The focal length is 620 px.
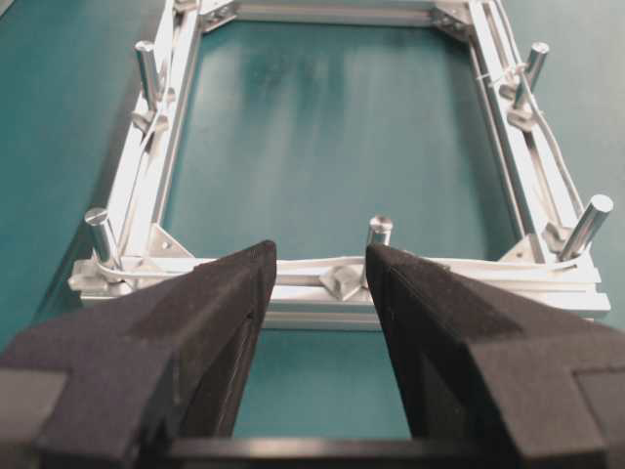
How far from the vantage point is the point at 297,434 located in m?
0.33

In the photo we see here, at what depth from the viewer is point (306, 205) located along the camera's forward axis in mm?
438

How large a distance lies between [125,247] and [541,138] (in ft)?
1.00

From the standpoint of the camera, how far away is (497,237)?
42.5 centimetres

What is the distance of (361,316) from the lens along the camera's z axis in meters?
0.36

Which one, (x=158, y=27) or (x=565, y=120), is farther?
(x=158, y=27)

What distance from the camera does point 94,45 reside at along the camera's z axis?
0.55 m

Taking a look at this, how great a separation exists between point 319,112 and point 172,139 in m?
0.12

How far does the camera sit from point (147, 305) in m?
0.09

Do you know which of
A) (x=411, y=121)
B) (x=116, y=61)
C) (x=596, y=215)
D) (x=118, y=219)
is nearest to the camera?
(x=596, y=215)

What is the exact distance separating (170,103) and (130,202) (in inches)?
3.74

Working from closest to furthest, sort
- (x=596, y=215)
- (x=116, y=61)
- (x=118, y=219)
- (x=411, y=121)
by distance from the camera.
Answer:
(x=596, y=215), (x=118, y=219), (x=411, y=121), (x=116, y=61)

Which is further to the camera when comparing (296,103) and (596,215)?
(296,103)

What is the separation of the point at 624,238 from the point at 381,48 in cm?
26.7

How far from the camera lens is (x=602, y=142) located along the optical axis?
49.3 cm

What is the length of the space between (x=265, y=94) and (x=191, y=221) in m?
0.15

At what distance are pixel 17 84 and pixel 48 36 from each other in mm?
71

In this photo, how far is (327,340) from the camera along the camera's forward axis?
0.37 metres

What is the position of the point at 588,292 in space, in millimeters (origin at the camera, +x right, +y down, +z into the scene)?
(173, 37, 373)

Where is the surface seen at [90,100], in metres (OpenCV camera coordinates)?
(-0.171, -0.106, 0.503)

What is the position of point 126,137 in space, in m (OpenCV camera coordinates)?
(-0.134, -0.072, 0.477)

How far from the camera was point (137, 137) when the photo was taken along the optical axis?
438 mm

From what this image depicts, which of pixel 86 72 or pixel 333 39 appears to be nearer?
pixel 86 72
